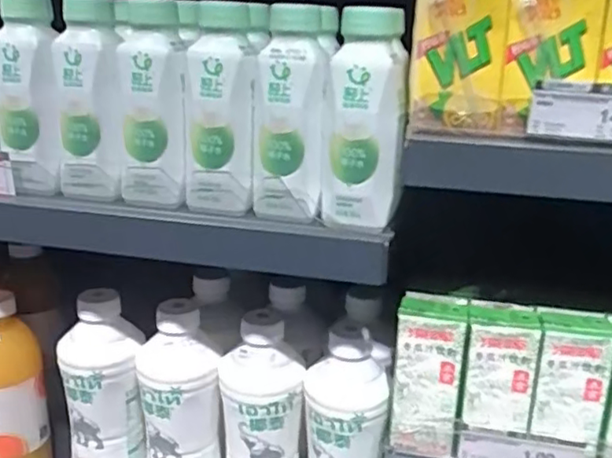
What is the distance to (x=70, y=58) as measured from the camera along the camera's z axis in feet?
1.697

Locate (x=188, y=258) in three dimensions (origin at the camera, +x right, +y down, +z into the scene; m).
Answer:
(-0.093, 0.023, 0.508)

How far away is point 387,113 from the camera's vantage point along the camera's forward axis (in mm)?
472

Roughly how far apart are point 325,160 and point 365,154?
0.034 m

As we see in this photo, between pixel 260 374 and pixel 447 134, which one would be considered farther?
pixel 260 374

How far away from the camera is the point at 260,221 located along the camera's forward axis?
516 millimetres

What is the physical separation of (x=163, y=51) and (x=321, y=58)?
5.29 inches

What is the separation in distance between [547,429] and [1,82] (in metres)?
0.540

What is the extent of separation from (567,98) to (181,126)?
0.993ft

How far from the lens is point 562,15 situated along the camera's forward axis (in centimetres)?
45.2

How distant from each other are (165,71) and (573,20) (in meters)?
0.321

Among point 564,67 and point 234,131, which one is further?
point 234,131

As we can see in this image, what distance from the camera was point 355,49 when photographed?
19.50 inches

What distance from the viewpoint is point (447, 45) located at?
0.472 metres

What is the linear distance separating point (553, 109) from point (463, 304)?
183 millimetres

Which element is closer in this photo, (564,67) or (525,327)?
(564,67)

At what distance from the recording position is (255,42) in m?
0.553

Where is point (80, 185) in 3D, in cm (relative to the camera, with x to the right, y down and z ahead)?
(-19.2, -3.8, 54.7)

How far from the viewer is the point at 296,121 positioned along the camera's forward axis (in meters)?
0.493

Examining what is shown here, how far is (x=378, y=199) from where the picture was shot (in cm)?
49.5

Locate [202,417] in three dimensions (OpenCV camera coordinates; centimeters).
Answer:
(-10.0, 18.2, 61.8)

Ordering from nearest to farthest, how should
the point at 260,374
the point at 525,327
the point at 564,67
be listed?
the point at 564,67 < the point at 525,327 < the point at 260,374

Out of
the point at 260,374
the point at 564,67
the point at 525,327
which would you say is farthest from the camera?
the point at 260,374
